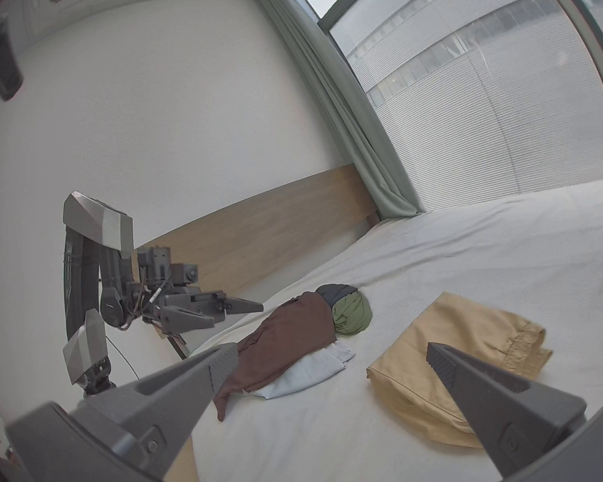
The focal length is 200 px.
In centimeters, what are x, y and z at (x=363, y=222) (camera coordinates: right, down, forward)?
(43.7, -13.3, 140.4)

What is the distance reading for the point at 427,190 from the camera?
1138 mm

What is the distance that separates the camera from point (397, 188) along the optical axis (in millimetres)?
1192

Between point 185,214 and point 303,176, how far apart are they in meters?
0.70

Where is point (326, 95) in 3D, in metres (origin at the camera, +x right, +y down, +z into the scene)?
(0.147, -1.007, 1.227)

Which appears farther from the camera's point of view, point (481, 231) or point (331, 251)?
point (331, 251)

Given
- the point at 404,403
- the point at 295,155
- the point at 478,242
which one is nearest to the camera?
the point at 404,403

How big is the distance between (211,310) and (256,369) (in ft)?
0.81

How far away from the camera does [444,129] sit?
0.91m

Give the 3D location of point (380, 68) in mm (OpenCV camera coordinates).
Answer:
(474, -1132, 1021)

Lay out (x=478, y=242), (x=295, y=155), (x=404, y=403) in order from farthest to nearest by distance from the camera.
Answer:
(x=295, y=155) → (x=478, y=242) → (x=404, y=403)

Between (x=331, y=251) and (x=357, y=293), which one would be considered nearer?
(x=357, y=293)

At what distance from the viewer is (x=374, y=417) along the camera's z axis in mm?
238

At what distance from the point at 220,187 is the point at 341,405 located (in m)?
1.01

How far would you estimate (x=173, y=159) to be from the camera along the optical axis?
0.89 m

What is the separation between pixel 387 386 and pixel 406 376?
0.03 m

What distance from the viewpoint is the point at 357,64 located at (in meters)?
1.12

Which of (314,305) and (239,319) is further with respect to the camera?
(239,319)

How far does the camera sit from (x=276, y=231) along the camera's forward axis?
1065mm

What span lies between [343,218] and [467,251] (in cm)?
82.5

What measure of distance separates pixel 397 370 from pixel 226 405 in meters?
0.41

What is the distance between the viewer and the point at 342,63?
3.510 ft

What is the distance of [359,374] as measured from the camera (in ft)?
1.10
